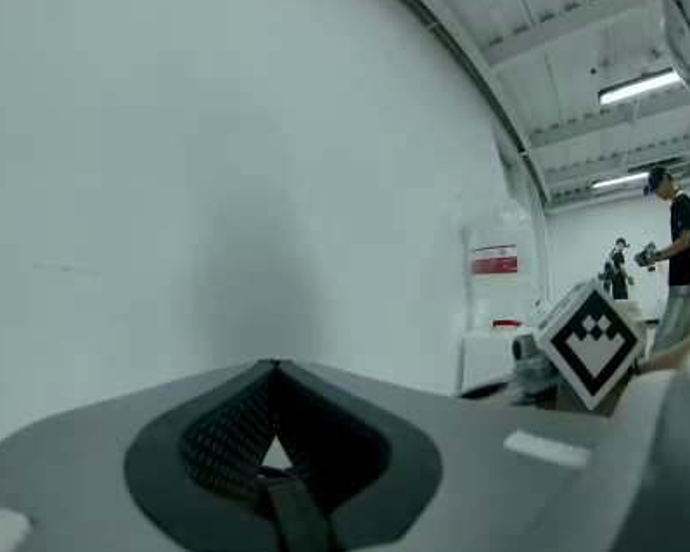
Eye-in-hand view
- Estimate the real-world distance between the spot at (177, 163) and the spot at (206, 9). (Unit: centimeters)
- about 38.5 cm
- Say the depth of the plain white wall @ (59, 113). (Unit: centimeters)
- about 17.3 cm
